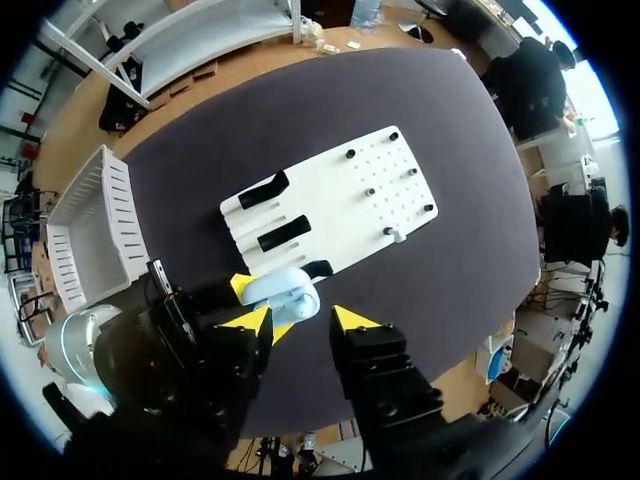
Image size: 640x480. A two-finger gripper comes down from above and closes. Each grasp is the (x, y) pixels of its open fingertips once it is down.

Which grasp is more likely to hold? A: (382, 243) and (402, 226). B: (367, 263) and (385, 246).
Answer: A

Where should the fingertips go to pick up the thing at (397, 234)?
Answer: [[382, 242], [400, 225]]

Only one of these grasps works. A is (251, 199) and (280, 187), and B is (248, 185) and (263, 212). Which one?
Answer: B

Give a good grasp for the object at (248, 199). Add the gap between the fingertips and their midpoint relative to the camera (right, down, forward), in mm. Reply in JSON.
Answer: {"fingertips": [[259, 179], [272, 207]], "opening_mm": 43, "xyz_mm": [-55, -53, 273]}

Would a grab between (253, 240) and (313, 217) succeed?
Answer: Yes

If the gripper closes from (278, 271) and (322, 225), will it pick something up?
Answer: No

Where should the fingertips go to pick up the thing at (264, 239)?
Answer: [[277, 219], [292, 248]]

